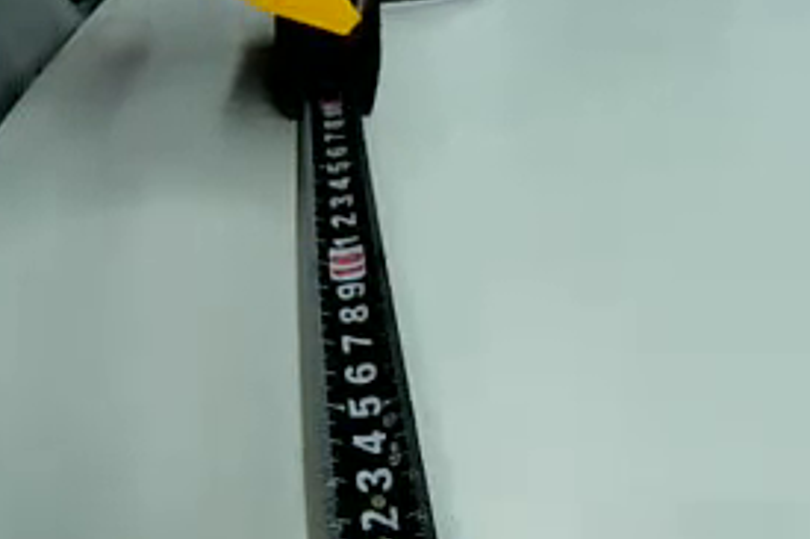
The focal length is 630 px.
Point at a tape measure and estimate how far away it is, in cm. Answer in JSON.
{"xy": [381, 537], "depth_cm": 11.8}
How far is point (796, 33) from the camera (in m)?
0.388
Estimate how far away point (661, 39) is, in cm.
34.3
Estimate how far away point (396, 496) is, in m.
0.124
